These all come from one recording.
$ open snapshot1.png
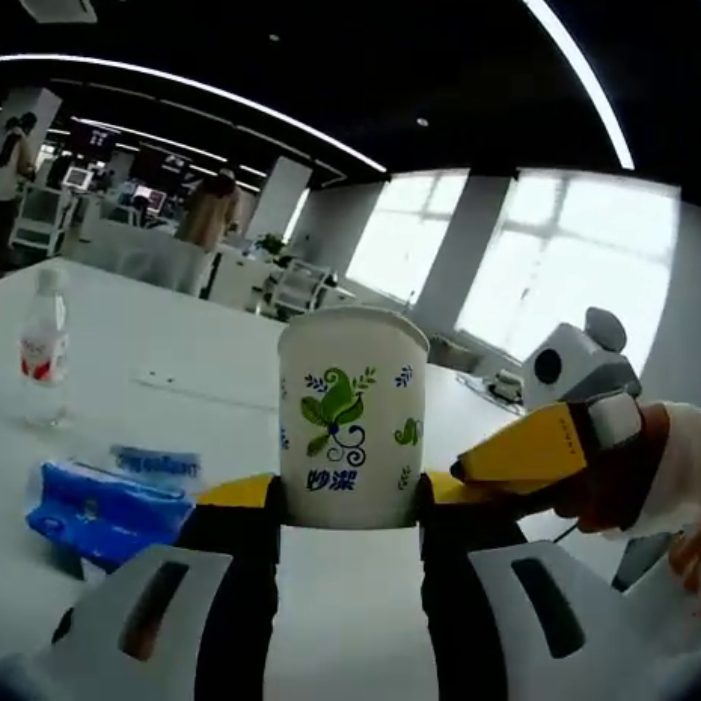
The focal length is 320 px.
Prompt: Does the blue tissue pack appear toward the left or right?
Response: left

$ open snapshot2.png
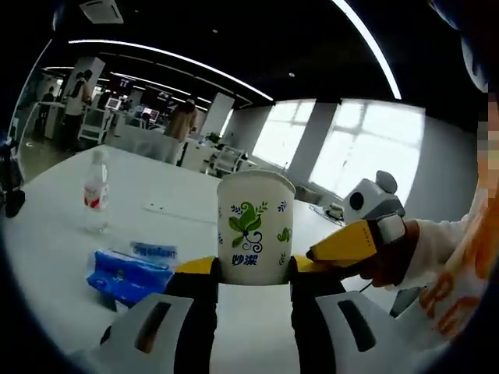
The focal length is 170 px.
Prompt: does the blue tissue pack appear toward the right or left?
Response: left

